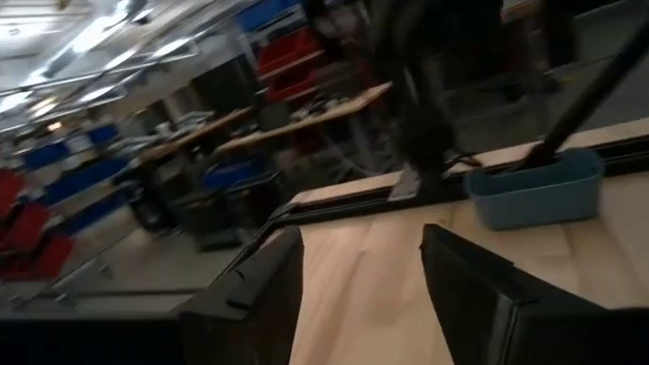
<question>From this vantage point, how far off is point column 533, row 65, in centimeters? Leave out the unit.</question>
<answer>275.9</answer>
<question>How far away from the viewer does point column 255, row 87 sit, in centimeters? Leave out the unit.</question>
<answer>400.4</answer>
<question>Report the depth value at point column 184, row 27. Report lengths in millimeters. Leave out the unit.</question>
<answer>4433</answer>
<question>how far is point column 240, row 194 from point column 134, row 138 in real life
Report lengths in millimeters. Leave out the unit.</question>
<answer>2146</answer>
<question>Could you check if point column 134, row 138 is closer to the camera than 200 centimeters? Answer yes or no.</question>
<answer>No</answer>
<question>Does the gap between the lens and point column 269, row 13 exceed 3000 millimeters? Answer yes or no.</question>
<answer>Yes</answer>
